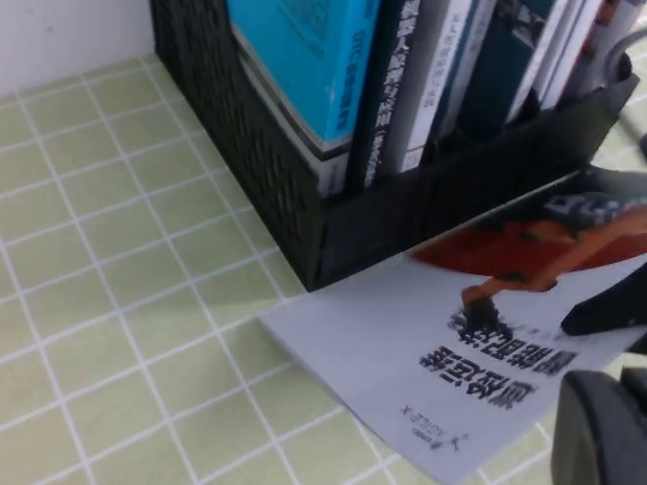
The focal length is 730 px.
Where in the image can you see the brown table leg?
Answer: Not in view.
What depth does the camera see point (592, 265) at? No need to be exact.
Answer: 45 cm.
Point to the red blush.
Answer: Not in this picture.
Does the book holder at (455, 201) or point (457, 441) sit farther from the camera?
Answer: The book holder at (455, 201).
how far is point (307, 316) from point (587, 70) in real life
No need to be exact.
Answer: 24 cm.
